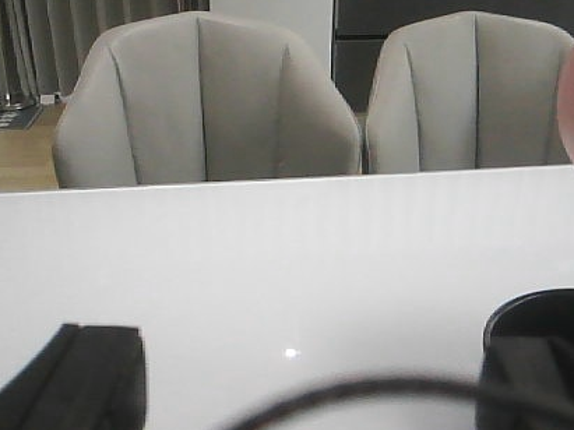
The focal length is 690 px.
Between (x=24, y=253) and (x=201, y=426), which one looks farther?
(x=24, y=253)

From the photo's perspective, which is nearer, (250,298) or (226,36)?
(250,298)

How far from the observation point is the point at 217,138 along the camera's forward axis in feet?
3.798

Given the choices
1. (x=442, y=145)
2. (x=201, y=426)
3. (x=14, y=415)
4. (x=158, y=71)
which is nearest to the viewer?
(x=14, y=415)

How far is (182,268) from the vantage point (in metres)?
0.706

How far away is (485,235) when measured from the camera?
0.776 m

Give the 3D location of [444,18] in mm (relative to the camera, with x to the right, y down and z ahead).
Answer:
(283, -351, 1231)

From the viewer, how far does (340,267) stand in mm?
707

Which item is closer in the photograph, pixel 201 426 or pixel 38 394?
pixel 38 394

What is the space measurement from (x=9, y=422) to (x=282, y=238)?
2.167 ft

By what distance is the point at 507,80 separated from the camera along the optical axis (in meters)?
1.211

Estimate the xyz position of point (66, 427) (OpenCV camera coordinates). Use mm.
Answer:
(-33, 32, 106)

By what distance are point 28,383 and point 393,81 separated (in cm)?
108.5

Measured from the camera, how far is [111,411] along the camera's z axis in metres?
0.113

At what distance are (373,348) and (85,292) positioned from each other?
28.0 cm

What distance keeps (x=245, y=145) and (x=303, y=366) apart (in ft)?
2.119

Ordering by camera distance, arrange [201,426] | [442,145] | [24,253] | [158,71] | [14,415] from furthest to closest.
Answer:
[442,145] → [158,71] → [24,253] → [201,426] → [14,415]

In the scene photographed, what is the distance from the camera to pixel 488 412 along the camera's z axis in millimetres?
121

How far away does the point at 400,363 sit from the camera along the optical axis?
562mm

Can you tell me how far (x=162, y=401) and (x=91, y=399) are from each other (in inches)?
16.89

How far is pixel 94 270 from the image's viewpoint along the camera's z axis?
0.701m

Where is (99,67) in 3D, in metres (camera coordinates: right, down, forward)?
(-0.284, -0.224, 1.066)

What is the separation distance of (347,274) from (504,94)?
2.207ft
